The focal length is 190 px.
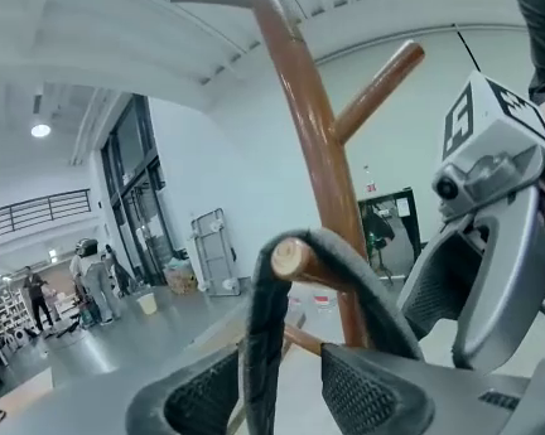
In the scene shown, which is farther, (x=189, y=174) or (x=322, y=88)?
(x=189, y=174)

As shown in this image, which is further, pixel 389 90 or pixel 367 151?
pixel 367 151

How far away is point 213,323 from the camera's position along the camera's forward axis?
1.64m

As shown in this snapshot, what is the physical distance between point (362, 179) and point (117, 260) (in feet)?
19.92

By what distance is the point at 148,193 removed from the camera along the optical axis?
12.269 feet

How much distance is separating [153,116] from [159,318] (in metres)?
3.20

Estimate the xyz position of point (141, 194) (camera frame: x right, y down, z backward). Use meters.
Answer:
(-2.903, -0.592, -3.882)

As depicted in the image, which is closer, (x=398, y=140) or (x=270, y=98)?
(x=398, y=140)

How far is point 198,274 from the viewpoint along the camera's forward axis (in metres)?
2.72

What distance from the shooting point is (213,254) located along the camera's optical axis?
2.43 m

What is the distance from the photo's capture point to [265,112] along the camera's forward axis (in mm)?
1975

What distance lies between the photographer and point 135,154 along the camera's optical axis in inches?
149.51

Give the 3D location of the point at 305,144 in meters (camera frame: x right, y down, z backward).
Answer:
(0.025, -0.056, -0.144)

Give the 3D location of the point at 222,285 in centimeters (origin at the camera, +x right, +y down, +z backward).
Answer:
(-61.4, 81.1, -216.9)

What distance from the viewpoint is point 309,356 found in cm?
122.5

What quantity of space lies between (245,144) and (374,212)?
154.2 centimetres

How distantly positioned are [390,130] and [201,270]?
2856 millimetres

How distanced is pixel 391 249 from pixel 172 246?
366.8 cm

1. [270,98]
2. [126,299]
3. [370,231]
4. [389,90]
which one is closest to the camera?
[389,90]

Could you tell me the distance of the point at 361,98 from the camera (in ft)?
0.41

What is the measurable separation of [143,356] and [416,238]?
249.4 centimetres

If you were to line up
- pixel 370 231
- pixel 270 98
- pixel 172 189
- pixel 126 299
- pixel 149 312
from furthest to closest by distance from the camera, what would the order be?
1. pixel 126 299
2. pixel 172 189
3. pixel 149 312
4. pixel 270 98
5. pixel 370 231

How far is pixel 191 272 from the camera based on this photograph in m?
2.88
